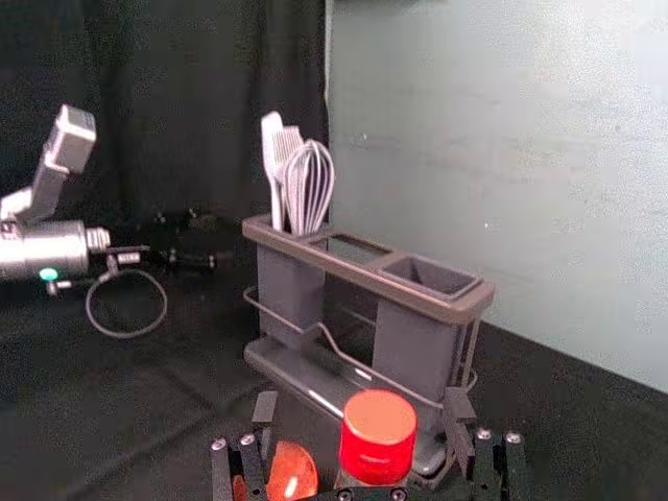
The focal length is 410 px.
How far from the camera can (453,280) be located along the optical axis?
313 millimetres

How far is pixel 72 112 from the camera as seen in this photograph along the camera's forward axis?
1.156 ft

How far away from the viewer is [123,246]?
1.438ft

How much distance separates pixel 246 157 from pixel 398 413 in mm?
892

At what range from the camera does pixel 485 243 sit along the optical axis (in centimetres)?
83.6

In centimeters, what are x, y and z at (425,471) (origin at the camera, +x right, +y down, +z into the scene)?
(7.1, 17.0, 31.6)

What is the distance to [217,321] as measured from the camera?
20.63 inches

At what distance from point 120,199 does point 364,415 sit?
2.759ft

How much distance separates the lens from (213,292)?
593 mm

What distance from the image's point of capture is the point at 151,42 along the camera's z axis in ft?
2.546

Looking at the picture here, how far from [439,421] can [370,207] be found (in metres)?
0.712

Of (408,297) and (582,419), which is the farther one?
(582,419)

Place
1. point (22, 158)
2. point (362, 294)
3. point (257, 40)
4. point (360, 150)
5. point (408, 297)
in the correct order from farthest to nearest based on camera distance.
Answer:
1. point (360, 150)
2. point (257, 40)
3. point (22, 158)
4. point (362, 294)
5. point (408, 297)

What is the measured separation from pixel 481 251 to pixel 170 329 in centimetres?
62.0

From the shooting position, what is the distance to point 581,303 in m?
0.748

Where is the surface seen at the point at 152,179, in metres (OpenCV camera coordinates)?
(-0.385, -0.155, 0.874)

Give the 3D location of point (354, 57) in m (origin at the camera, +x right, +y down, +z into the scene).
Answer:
(0.047, -0.435, 0.920)

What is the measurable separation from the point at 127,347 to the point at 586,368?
0.528 meters

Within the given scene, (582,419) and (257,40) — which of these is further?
(257,40)

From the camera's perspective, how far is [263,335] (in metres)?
0.482

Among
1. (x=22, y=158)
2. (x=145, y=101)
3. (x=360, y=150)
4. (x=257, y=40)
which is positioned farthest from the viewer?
(x=360, y=150)

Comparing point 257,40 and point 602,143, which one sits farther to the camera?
point 257,40

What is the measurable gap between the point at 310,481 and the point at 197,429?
0.416ft
